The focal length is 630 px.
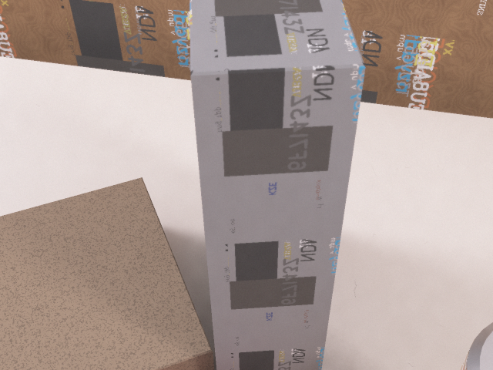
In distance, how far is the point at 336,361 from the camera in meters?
0.39

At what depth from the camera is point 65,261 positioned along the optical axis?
0.39 m

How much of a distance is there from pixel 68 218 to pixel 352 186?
220mm

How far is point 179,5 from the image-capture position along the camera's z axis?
1.939 ft

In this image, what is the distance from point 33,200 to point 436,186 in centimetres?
31.7

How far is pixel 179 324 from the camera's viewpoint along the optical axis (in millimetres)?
354

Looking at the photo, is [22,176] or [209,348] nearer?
[209,348]

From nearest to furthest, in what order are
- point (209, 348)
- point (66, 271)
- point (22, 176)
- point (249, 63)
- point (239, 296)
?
point (249, 63), point (239, 296), point (209, 348), point (66, 271), point (22, 176)

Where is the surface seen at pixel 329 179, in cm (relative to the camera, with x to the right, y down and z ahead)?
(3.2, -0.2, 24.0)

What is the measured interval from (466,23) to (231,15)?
1.236 feet

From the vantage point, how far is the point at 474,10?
20.91 inches

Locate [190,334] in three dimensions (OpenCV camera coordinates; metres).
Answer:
(-0.031, 0.083, 0.350)

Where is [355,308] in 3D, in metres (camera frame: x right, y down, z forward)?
(0.072, 0.082, 0.418)

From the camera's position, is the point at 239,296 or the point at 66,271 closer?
the point at 239,296

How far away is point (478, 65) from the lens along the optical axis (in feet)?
1.85

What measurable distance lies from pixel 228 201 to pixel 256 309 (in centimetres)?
7.5

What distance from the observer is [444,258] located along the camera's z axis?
447 mm

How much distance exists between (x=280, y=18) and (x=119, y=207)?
0.750 ft

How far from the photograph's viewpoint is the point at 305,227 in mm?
258

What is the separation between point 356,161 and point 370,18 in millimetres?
134

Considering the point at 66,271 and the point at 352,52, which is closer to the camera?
the point at 352,52

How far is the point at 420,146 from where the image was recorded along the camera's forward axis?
53.1cm

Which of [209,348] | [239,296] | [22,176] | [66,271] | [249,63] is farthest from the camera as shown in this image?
[22,176]
